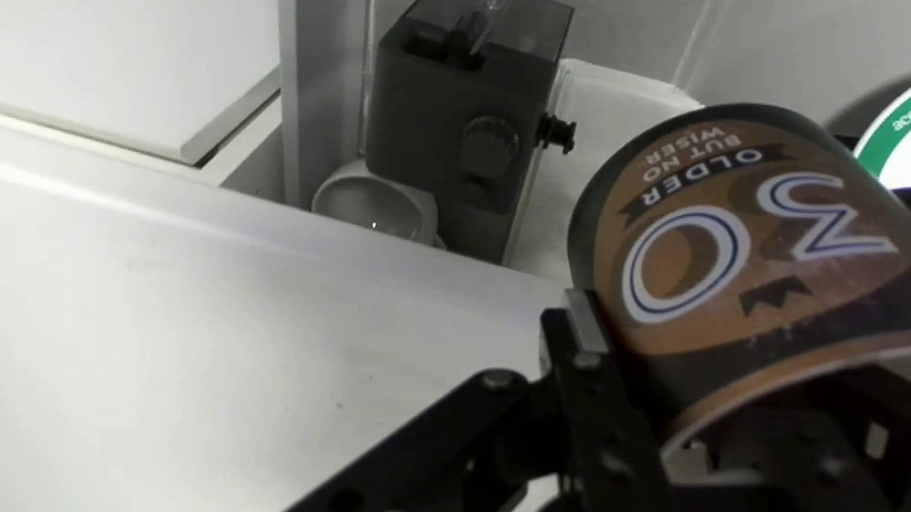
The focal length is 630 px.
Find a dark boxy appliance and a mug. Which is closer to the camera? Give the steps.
Dark boxy appliance: at (462, 125), depth ≈ 30.6 cm
Mug: at (755, 236), depth ≈ 12.5 cm
Compare the depths: 12.5 < 30.6
Closer to the camera: mug
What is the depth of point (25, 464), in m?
0.543
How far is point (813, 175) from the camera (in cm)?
13.5
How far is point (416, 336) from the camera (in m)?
0.334
